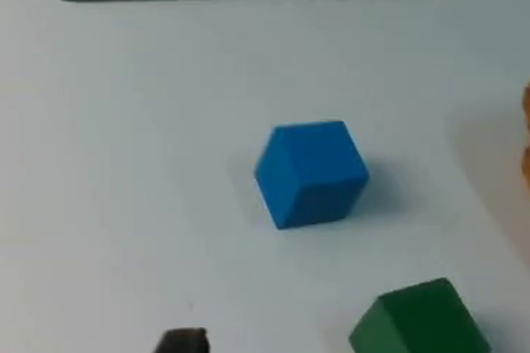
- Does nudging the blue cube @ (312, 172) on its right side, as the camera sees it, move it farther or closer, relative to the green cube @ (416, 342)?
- Farther
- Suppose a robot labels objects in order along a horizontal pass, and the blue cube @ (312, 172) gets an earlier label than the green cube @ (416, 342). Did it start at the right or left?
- Left
